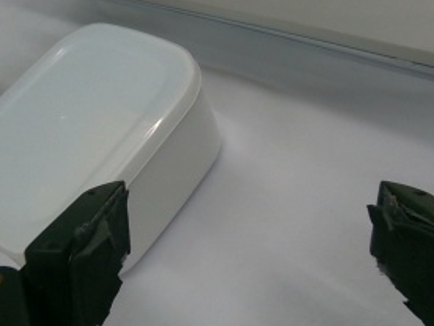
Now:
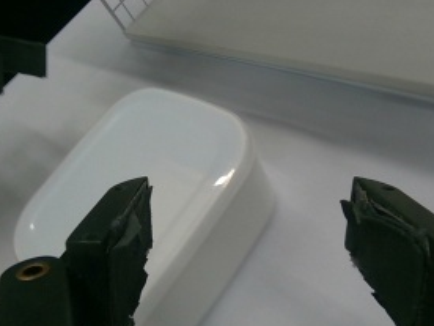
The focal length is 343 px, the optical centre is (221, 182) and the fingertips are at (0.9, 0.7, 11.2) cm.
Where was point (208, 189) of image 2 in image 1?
[143, 129]
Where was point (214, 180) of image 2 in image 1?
[151, 120]
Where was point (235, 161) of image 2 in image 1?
[176, 97]
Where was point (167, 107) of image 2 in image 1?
[113, 45]
